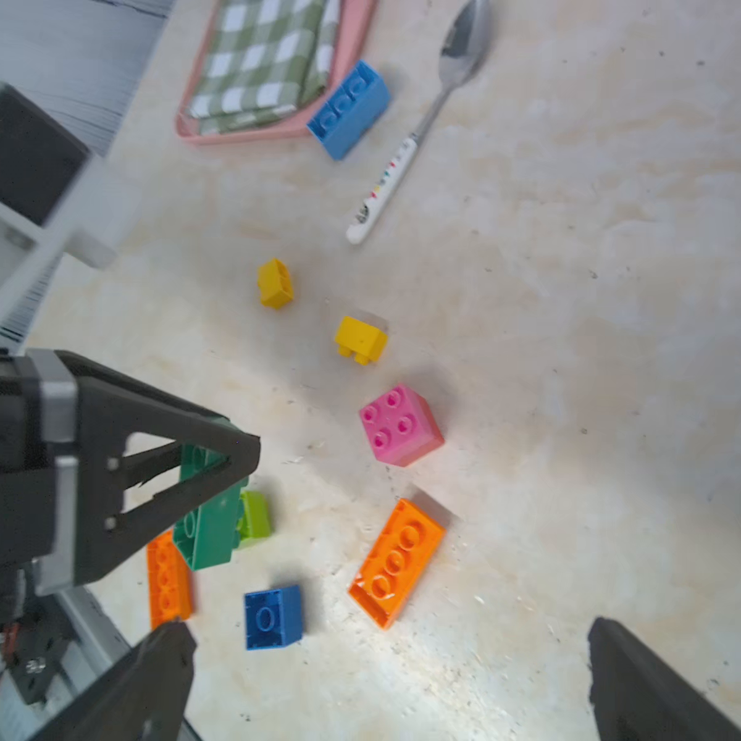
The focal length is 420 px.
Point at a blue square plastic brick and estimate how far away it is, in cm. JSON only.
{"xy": [359, 99], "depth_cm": 31.5}
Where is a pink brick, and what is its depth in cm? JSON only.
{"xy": [396, 418], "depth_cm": 23.2}
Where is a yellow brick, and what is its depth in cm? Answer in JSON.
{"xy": [273, 273], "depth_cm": 32.7}
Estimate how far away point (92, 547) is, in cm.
13.2
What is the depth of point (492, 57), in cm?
29.7
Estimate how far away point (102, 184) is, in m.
0.133
